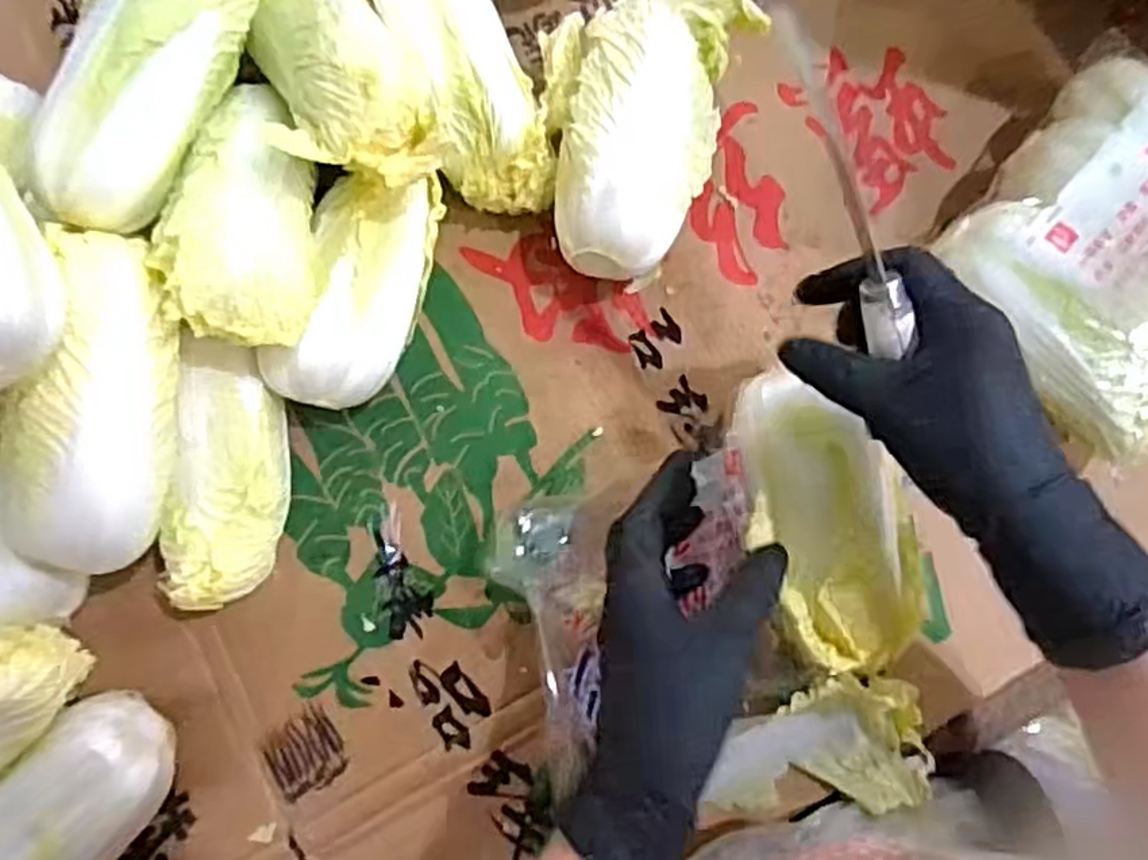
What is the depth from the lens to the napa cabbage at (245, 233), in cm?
41.2
